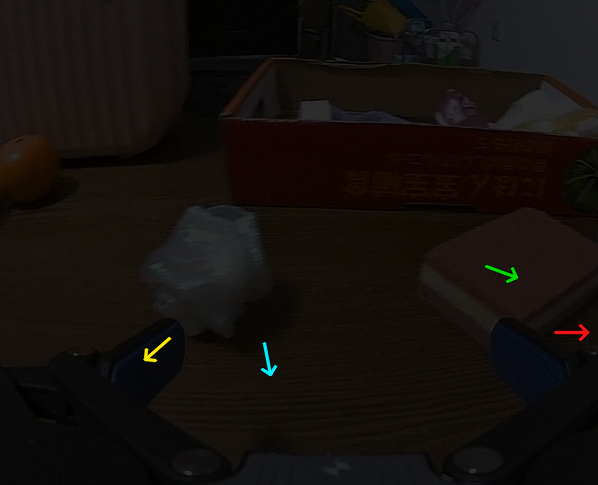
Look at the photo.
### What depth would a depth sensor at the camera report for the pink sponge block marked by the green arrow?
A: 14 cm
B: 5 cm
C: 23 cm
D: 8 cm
C

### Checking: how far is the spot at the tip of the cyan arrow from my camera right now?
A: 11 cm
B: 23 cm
B

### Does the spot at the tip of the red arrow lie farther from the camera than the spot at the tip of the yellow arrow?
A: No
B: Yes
B

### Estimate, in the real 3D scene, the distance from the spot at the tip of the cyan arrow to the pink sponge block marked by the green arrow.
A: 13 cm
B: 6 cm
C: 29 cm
A

